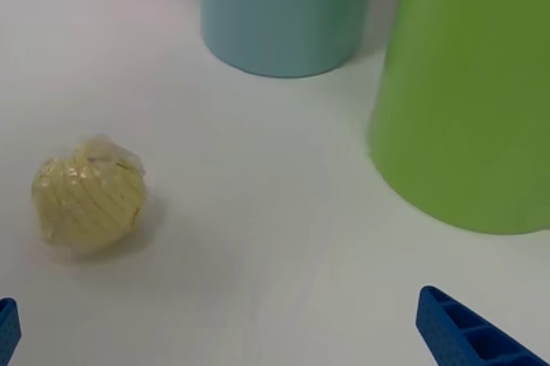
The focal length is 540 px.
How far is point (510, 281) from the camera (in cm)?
32.2
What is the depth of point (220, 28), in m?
0.450
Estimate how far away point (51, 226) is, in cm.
31.7
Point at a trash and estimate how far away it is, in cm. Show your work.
Location: (91, 198)
Endpoints: (37, 213), (144, 181)
Span in the image = √((144 − 37)² + (213 − 181)²) = 112 px
Actual span ≈ 6.6 cm
Depth = focal length × actual span / span in the image = 540 × 6.6 / 112 = 31.8 cm
